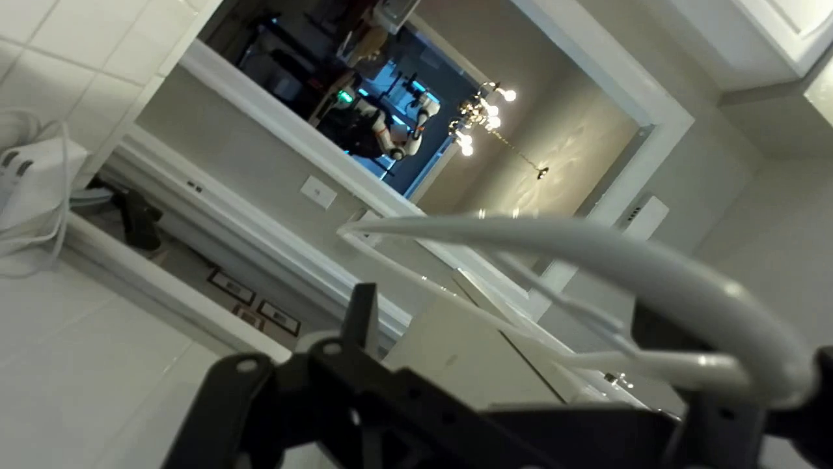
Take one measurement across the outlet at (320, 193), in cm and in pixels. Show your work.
Physical size ≈ 11.5 cm
Endpoints: (304, 182), (332, 202)
Apparent size = √((332 − 304)² + (202 − 182)²) = 34 px
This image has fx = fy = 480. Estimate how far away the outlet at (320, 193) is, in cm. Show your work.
Distance = focal length × physical size ÷ apparent size = 480 × 11.5 ÷ 34 = 162.4 cm
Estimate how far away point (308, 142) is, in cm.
161.4
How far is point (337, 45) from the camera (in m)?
3.78
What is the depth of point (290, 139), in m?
1.60
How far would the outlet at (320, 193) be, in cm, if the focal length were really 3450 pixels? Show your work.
Distance = focal length × physical size ÷ apparent size = 3450 × 11.5 ÷ 34 = 1166.9 cm
